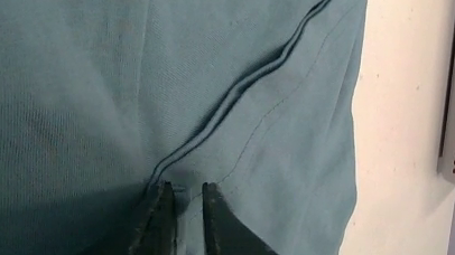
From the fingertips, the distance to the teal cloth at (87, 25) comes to 6 cm.
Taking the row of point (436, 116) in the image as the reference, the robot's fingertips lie below it.
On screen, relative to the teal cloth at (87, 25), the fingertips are lower.
